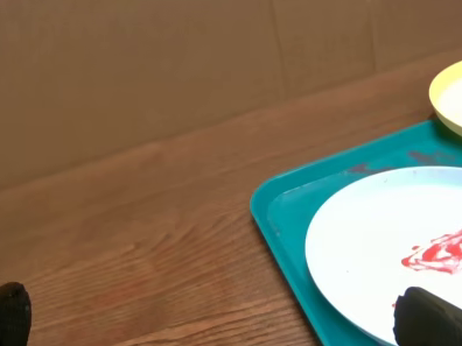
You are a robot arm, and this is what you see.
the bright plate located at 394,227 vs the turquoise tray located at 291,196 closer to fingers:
the bright plate
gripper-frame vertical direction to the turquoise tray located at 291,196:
down
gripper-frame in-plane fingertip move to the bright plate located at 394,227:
right: 6.0 inches and down: 4.3 inches
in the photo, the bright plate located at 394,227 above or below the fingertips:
above
